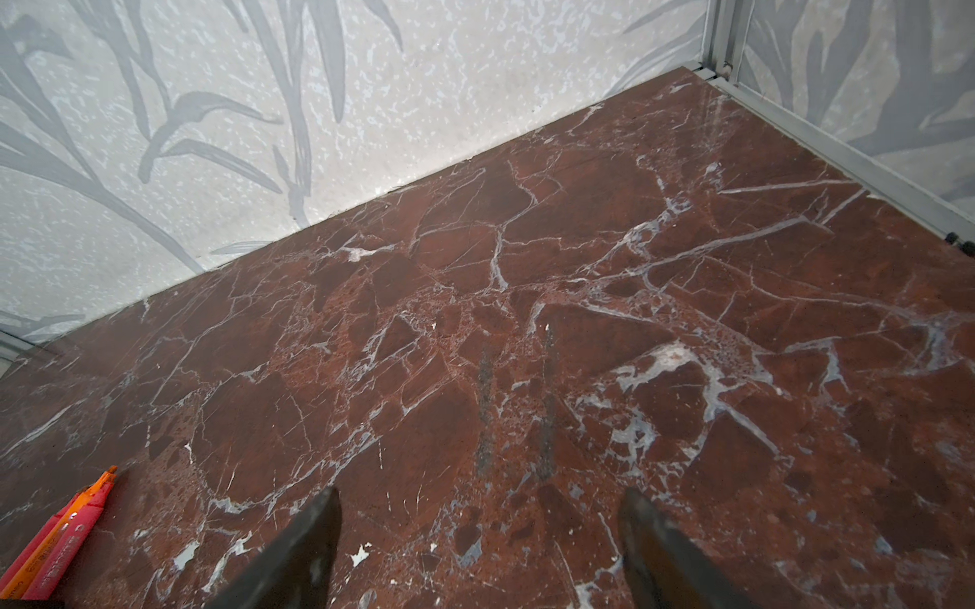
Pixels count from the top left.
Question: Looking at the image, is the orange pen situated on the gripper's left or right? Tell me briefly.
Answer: My answer: left.

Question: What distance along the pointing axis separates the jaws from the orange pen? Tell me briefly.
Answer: Around 16.0cm to go.

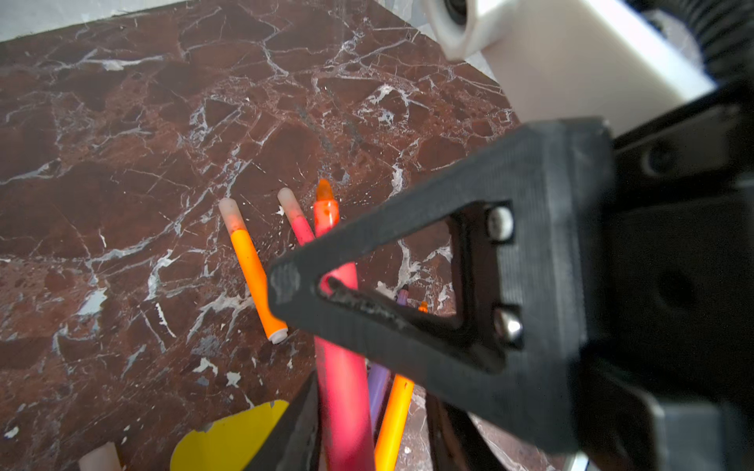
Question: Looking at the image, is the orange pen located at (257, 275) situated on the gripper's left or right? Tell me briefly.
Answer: My answer: left.

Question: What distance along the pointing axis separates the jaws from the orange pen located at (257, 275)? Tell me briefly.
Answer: Around 12.4cm to go.

